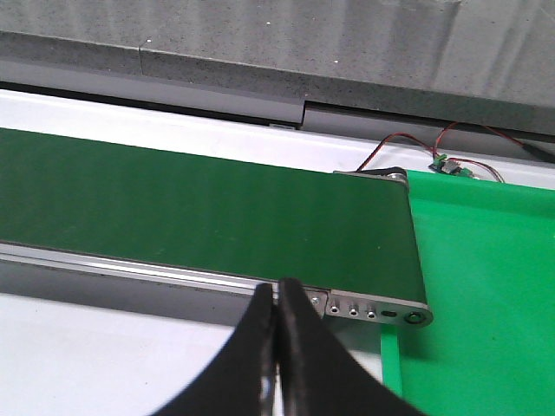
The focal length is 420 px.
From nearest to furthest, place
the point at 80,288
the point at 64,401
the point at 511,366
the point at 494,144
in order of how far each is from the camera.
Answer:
the point at 64,401
the point at 511,366
the point at 80,288
the point at 494,144

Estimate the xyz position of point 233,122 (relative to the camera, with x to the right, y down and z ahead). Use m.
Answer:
(-0.066, -0.106, 0.588)

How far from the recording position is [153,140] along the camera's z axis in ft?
1.823

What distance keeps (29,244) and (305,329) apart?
0.327 m

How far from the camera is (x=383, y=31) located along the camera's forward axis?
0.634m

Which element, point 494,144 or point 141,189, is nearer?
point 141,189

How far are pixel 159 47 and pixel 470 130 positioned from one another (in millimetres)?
409

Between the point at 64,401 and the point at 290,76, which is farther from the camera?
the point at 290,76

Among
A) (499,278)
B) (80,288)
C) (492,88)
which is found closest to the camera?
(80,288)

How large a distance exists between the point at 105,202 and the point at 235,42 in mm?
294

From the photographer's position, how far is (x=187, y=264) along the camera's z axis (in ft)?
1.122

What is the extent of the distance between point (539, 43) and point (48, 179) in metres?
0.688

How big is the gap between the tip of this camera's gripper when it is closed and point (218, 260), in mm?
236

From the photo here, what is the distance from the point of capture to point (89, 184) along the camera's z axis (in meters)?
0.397

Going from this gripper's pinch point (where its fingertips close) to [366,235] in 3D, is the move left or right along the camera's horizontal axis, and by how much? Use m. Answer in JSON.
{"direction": "right", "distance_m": 0.075}

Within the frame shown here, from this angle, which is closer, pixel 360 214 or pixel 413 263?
pixel 413 263

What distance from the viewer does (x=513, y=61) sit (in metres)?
0.588

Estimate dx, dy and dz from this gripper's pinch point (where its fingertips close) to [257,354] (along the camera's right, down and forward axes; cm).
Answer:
(-0.5, -0.3, -3.9)

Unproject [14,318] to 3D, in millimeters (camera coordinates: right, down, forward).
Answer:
(-233, 105, 374)

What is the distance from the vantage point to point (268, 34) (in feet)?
1.951

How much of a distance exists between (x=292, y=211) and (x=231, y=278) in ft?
0.293

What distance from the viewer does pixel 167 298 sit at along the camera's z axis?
0.377 m

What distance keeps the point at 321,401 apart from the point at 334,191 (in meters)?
0.358

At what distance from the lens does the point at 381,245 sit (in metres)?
0.367

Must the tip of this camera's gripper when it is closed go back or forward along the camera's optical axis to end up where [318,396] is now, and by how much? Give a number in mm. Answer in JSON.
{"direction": "back", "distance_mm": 53}

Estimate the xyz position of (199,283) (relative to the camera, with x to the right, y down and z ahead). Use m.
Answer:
(-0.066, 0.069, 0.343)

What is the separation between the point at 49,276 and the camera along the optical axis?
1.276 feet
